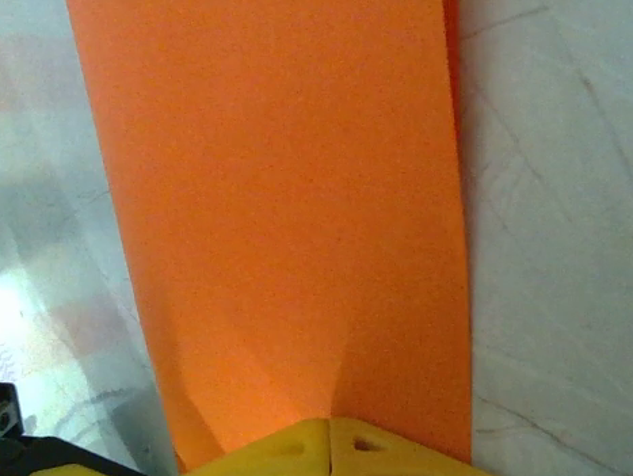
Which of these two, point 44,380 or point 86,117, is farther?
point 44,380

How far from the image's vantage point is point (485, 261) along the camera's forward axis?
0.209 feet

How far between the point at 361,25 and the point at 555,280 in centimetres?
3.8

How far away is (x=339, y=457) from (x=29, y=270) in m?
0.203

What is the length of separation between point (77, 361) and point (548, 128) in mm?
204

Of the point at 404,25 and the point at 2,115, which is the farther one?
the point at 2,115

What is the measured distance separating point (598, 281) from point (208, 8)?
69 millimetres

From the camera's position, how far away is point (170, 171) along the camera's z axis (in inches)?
4.19

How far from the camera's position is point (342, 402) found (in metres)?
0.088

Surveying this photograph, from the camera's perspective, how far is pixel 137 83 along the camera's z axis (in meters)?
0.106

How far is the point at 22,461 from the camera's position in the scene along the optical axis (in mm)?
149

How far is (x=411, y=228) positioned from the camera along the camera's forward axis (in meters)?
0.069

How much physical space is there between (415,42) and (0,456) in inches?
6.20

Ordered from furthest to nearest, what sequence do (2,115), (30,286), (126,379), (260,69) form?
1. (30,286)
2. (2,115)
3. (126,379)
4. (260,69)

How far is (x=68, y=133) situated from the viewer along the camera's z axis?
156 mm

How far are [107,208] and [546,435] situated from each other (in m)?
0.125

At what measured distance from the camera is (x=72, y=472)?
0.496 feet

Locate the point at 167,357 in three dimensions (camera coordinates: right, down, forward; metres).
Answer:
(-0.037, 0.030, 0.132)

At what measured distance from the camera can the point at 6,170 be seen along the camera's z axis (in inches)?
8.66

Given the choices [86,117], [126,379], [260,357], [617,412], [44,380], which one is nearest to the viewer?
[617,412]

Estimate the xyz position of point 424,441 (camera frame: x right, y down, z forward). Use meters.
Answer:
(0.016, 0.030, 0.077)

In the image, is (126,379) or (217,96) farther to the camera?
(126,379)

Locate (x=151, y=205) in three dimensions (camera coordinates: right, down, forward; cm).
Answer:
(-3.6, -0.7, 11.6)
